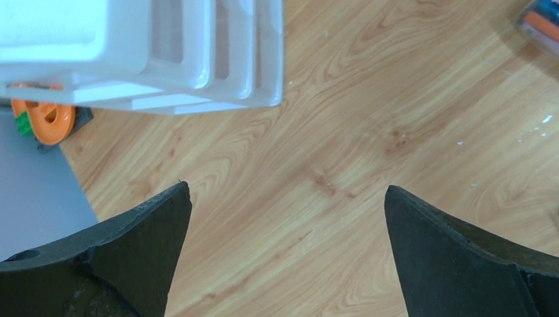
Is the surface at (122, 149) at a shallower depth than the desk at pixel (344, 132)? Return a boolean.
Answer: false
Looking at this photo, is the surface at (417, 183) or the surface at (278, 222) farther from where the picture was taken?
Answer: It would be the surface at (278, 222).
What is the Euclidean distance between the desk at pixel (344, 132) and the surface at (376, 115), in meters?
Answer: Looks like 0.037 metres.
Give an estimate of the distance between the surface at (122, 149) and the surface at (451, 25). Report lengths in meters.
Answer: Estimated: 0.442 metres.
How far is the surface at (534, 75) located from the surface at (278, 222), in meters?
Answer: About 0.286 metres.
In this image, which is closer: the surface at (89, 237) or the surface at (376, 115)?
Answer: The surface at (89, 237), it seems.
